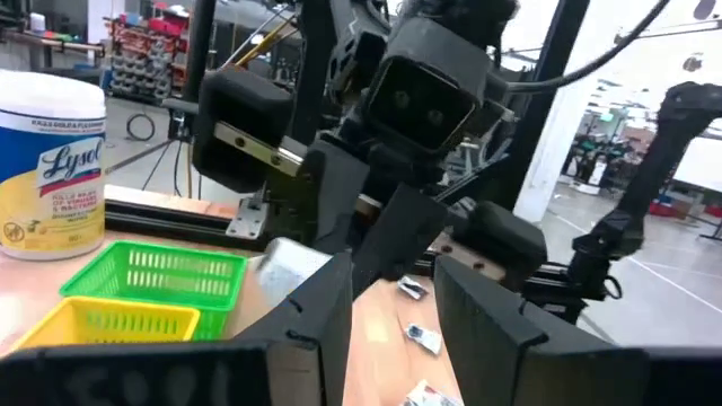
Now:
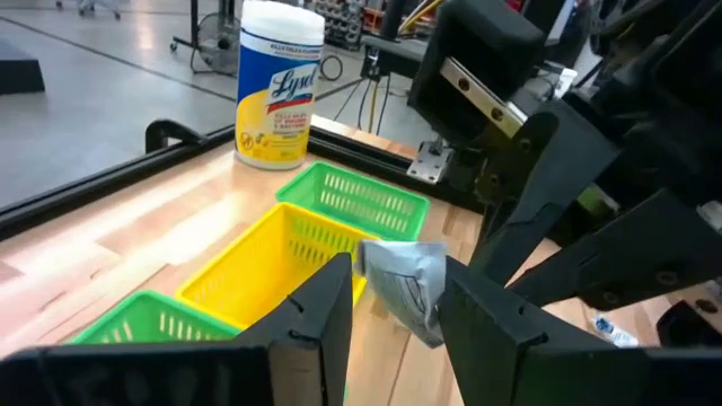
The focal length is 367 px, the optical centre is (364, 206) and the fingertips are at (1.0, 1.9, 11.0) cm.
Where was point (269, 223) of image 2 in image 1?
[52, 325]
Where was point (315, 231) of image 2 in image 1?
[117, 321]
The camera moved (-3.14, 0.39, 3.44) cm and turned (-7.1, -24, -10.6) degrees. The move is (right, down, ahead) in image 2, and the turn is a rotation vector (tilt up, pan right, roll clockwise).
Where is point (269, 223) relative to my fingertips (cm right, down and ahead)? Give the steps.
Same point in image 1: (52, 325)
Lens distortion: small, but the point shifts too little to triangulate reliably
Depth ≈ 34.5 cm
Right of the camera = (x − centre x) × depth / focal length = (269 − 364) × 34.5 / 367 = -8.9 cm
Down from the camera = (y − centre y) × depth / focal length = (223 − 206) × 34.5 / 367 = 1.6 cm
From the fingertips = (right, down, depth) − fingertips = (-8.9, 1.6, 34.5) − (1.0, 1.9, 11.0) = (-9.9, -0.3, 23.5) cm
Between the fingers? no
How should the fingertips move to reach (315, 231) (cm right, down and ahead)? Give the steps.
Same point in image 1: (117, 321)
Lens distortion: small, but the point shifts too little to triangulate reliably
Depth ≈ 36.6 cm
Right of the camera = (x − centre x) × depth / focal length = (315 − 364) × 36.6 / 367 = -4.9 cm
Down from the camera = (y − centre y) × depth / focal length = (231 − 206) × 36.6 / 367 = 2.5 cm
From the fingertips = (right, down, depth) − fingertips = (-4.9, 2.5, 36.6) − (1.0, 1.9, 11.0) = (-5.9, 0.6, 25.6) cm
Between the fingers? no
